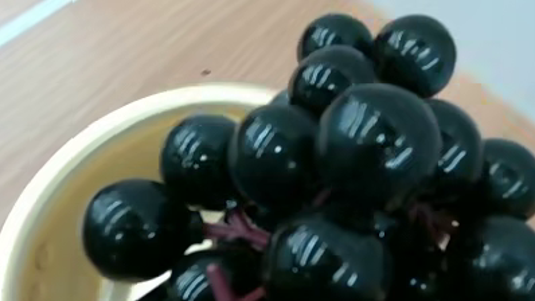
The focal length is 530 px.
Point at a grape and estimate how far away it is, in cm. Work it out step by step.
Pixel: (358, 190)
Edge pixels: (317, 132), (437, 159)
Apparent size = √((437 − 317)² + (159 − 132)²) = 123 px
Actual size ≈ 2.3 cm
Distance from the camera = focal length × actual size ÷ apparent size = 530 × 2.3 ÷ 123 = 9.9 cm
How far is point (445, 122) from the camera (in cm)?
11.2
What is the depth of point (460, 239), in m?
0.112
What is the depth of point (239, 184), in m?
0.103
